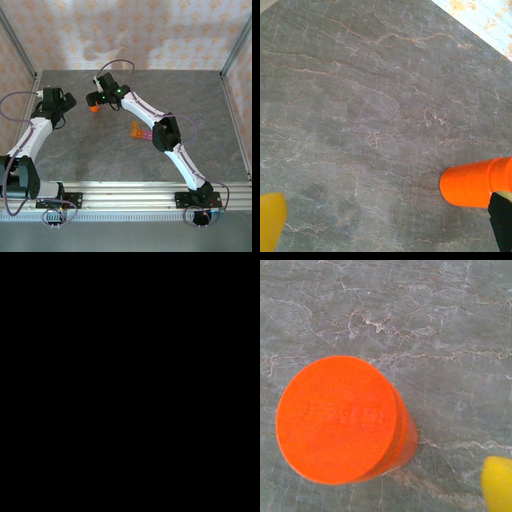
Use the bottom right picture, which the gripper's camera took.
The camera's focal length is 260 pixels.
fingertips to the upright orange bottle located at 338,417, forward component along the tool axis only in mm? No need to be exact. Estimated 13 mm.
left or right for the upright orange bottle located at 338,417 Going by the photo, left.
How much up-down offset separates the upright orange bottle located at 338,417 from the TCP's approach line in the tool frame in mm? No need to be exact. Moving 13 mm up aligns it.
